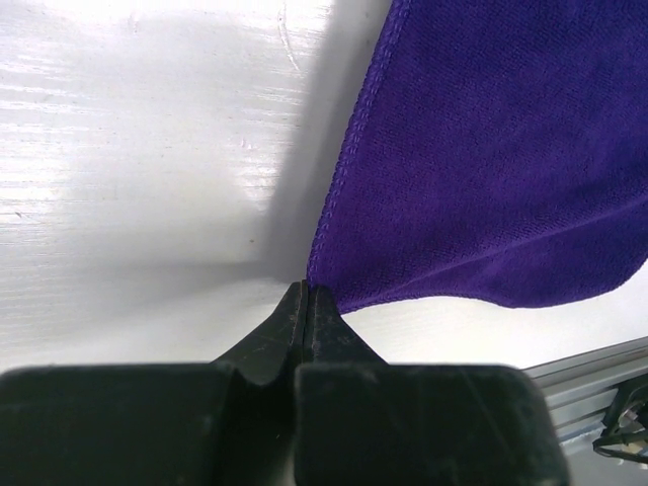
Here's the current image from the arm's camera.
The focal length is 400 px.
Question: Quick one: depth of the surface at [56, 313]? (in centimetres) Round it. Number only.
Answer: 13

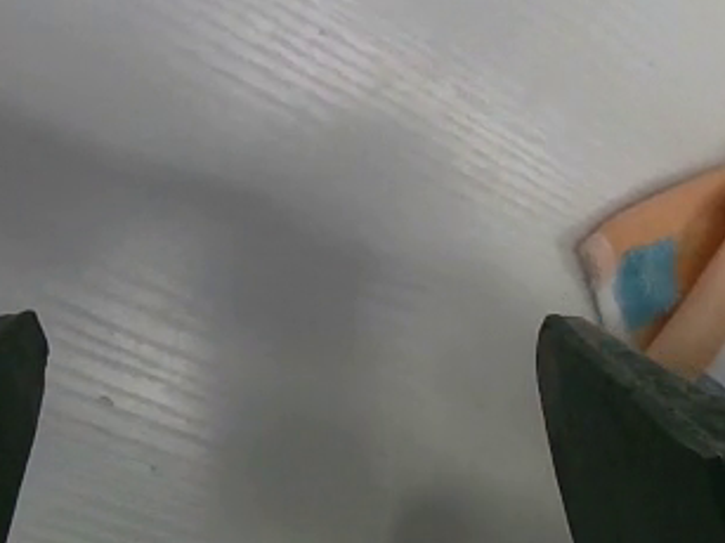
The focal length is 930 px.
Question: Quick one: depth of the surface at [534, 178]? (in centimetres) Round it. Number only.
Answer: 23

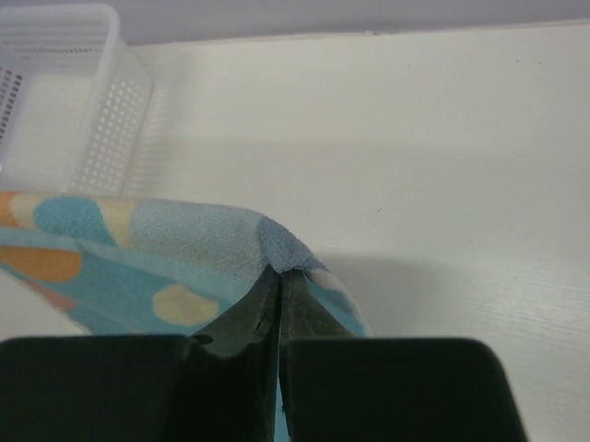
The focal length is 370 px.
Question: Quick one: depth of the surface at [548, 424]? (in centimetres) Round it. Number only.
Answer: 28

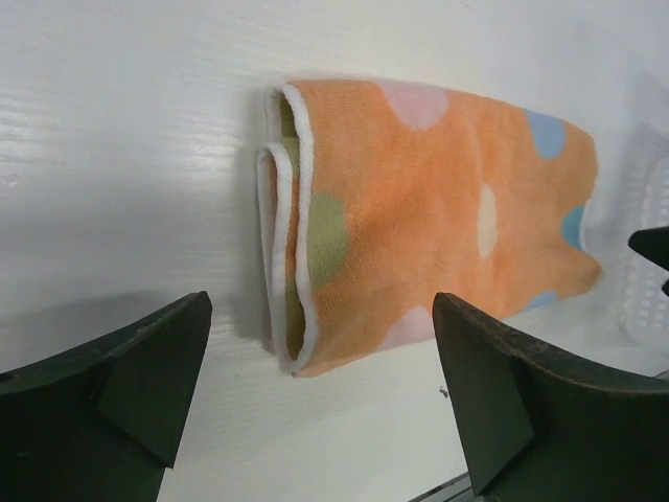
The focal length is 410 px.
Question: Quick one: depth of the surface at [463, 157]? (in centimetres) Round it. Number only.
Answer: 21

